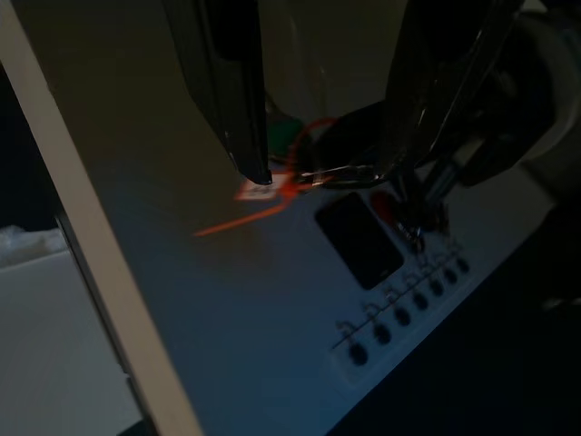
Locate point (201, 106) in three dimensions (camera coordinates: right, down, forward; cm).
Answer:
(-2.0, -2.5, 7.9)

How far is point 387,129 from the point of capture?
0.09 meters

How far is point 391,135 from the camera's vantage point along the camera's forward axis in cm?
8.9

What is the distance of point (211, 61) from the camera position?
6.6cm

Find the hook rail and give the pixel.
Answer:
[408, 304]

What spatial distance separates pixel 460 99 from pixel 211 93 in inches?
1.99

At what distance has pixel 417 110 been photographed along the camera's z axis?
0.08m

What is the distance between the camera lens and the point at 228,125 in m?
0.08

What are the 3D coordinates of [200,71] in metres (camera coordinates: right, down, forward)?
(-0.018, -0.029, 0.070)

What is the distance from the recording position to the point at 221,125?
0.263 feet

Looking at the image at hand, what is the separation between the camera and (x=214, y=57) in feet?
0.21

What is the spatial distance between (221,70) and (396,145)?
4.5cm

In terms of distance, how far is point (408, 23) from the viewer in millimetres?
73

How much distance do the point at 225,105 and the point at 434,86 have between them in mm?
42
